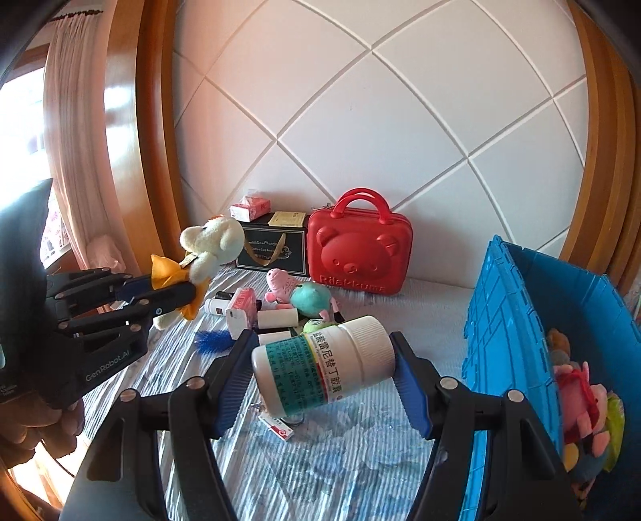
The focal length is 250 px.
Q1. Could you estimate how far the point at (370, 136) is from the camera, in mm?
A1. That's 638 millimetres.

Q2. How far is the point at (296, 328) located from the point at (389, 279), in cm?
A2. 30 centimetres

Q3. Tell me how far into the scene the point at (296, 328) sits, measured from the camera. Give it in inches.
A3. Around 24 inches.

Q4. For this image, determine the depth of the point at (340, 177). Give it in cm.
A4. Around 74 centimetres.

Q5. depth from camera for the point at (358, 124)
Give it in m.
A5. 0.63 metres or so.

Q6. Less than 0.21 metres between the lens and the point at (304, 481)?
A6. Nope.

